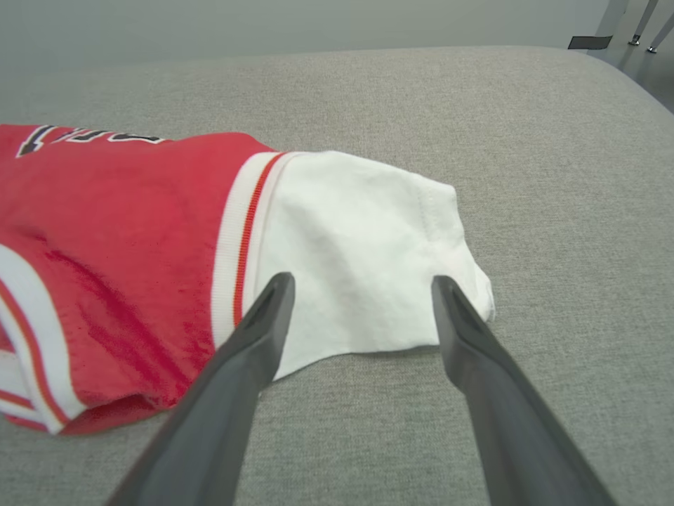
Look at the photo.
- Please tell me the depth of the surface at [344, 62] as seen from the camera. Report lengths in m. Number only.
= 0.333
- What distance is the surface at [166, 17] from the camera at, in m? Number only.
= 0.520
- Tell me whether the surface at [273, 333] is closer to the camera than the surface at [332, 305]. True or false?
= true
